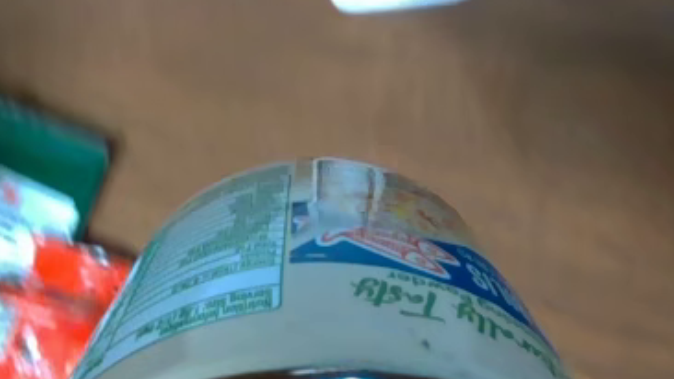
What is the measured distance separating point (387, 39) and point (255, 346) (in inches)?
12.93

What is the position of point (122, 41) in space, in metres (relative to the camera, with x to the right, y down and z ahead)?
(-0.140, -0.096, 0.385)

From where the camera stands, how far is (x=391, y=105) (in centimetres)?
36.0

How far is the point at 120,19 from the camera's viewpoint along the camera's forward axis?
0.39 meters

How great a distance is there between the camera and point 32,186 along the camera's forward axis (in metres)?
0.35

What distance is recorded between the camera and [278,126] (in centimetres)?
36.4

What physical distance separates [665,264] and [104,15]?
370 millimetres

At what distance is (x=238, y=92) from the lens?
14.58 inches

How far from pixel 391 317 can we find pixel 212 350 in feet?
0.06

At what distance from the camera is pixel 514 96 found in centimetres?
35.4

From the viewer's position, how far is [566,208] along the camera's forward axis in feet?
1.11

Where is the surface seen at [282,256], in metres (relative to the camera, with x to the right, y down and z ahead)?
(-0.007, 0.008, 0.073)

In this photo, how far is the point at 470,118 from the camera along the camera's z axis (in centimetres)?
35.4

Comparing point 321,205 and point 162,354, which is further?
point 321,205

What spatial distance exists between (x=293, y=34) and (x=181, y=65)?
7.4cm

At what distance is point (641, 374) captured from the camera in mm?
320

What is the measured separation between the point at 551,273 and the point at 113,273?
248 mm

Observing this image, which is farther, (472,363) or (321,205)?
(321,205)

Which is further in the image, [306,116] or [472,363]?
[306,116]

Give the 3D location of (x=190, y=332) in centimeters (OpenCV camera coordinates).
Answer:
(-1.6, 1.5, 6.3)

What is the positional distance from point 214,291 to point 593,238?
308 mm

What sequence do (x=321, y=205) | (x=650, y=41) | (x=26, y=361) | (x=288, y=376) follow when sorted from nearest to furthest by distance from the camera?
1. (x=288, y=376)
2. (x=321, y=205)
3. (x=26, y=361)
4. (x=650, y=41)

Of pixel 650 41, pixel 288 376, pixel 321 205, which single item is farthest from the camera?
pixel 650 41
